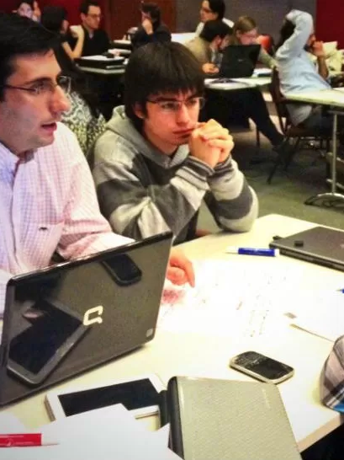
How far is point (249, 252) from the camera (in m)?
2.096
